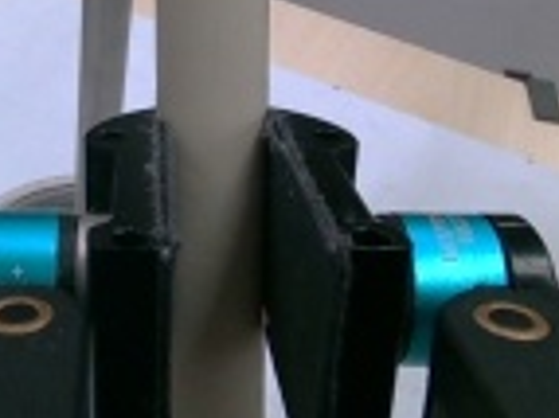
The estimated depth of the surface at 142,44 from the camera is 57.1 centimeters.
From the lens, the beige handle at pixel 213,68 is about 9.6 centimeters away.
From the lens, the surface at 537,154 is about 59.0 centimeters away.
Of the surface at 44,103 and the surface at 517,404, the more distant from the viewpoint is the surface at 44,103.
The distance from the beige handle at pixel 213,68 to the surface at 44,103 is 44.0 centimeters.
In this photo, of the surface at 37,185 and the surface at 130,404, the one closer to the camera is the surface at 130,404.
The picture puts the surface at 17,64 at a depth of 53.0 centimeters.
